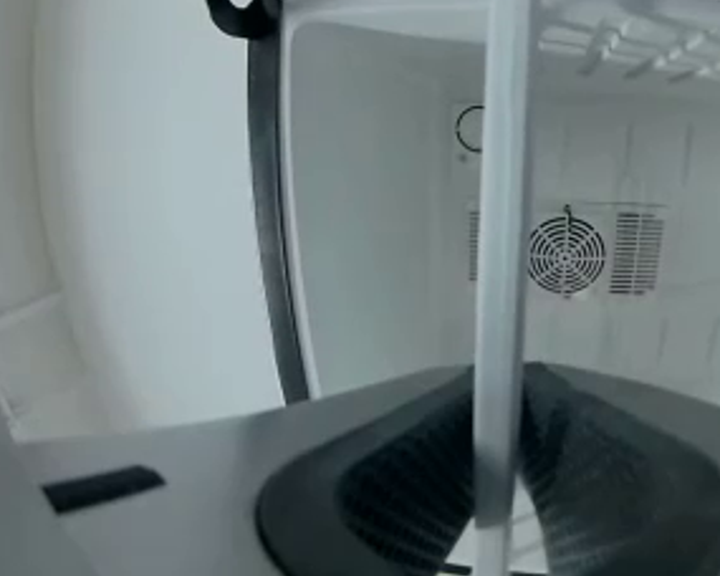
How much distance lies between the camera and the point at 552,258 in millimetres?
344

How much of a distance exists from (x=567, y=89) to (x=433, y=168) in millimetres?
153

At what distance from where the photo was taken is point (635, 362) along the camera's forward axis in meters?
0.359

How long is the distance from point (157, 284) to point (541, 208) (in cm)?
76.5

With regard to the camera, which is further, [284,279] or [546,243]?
[546,243]

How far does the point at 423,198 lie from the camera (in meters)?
0.360

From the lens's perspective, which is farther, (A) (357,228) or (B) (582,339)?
(B) (582,339)

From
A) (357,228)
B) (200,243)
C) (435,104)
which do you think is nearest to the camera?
(357,228)

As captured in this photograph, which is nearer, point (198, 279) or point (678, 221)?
point (678, 221)

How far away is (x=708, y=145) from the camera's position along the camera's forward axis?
234 millimetres

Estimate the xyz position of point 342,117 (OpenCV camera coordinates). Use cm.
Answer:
(-1.4, -9.6, 21.2)

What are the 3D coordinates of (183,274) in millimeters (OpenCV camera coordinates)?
(-336, -16, 762)

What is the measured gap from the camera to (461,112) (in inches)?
13.05

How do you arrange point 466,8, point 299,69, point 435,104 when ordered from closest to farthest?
point 466,8, point 299,69, point 435,104

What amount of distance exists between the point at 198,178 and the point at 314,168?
528mm

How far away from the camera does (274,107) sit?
0.186 metres

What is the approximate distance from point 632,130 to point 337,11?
0.930 ft

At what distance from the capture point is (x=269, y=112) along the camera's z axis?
188mm

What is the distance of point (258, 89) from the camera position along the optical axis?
0.186 metres

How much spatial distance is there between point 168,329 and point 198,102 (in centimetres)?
47.8

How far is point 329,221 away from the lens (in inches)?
8.90

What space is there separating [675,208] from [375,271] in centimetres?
28.8

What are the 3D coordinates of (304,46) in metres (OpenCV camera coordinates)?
(-0.035, -0.116, 0.173)
